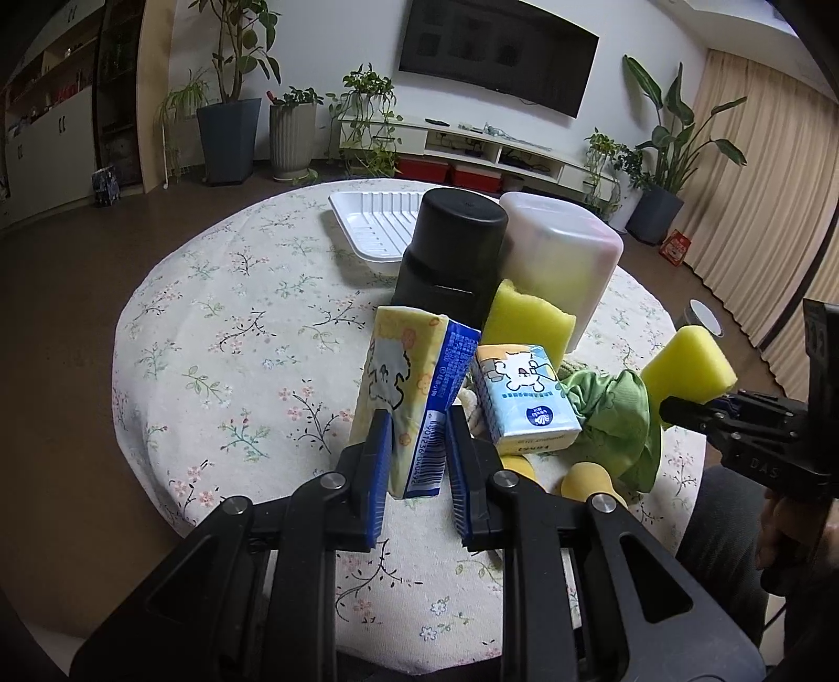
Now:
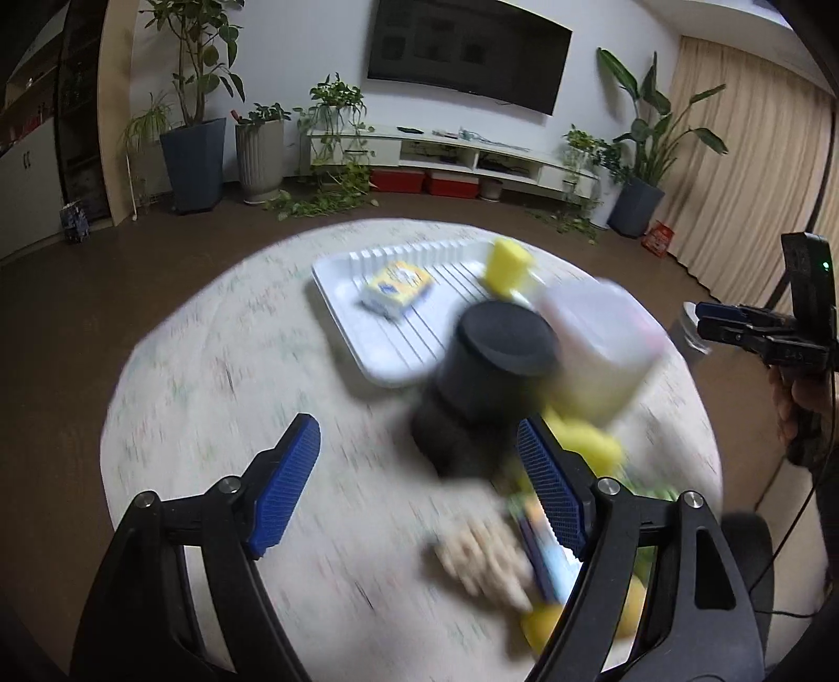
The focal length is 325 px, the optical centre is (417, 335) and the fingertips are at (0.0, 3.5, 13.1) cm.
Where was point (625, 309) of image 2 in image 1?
[584, 216]
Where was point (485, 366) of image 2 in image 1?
[443, 216]
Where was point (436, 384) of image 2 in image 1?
[409, 251]
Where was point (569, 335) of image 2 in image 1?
[523, 219]
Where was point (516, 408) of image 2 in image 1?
[473, 268]
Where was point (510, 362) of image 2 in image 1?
[465, 217]
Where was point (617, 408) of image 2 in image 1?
[577, 303]
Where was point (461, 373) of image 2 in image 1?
[424, 228]
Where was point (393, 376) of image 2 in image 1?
[379, 258]
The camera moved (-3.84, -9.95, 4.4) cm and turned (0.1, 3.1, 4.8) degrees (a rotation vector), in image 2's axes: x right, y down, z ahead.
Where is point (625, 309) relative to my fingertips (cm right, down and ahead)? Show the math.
In image 1: (584, 216)
Lens distortion: too large to triangulate
Estimated depth ~ 21.6 cm
Right of the camera ~ 16.3 cm
Down from the camera ~ -2.1 cm
From the fingertips = (right, down, depth) - fingertips = (16.3, -2.1, 21.6) - (0.0, 3.5, 13.1) = (16.3, -5.6, 8.5) cm
Would closing now pinch that exact spot? no
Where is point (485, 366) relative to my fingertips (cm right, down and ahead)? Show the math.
In image 1: (443, 216)
Lens distortion: small
Without the rotation = (443, 216) rotated by (-0.1, -3.1, -4.8) degrees = (415, 216)
Parallax in y = 216 - 366 = -150 px
Pixels from centre = 216 - 335 = -119 px
Depth = (focal length * move down - pixels from centre * move ahead) / parallax = (325 * (-9.95) - (-119) * 4.4) / (-150) = (-3233.75 - (-523.6)) / (-150) = -2710.15 / (-150) = 18.1 cm
Right of the camera = (x - centre x) * depth / focal length = (485 - 417) * 18.1 / 325 = 3.8 cm
Down from the camera = (y - centre y) * depth / focal length = (366 - 335) * 18.1 / 325 = 1.7 cm
From the fingertips = (right, down, depth) - fingertips = (3.8, 1.7, 18.1) - (0.0, 3.5, 13.1) = (3.8, -1.8, 5.0) cm
Would closing now pinch that exact spot? no
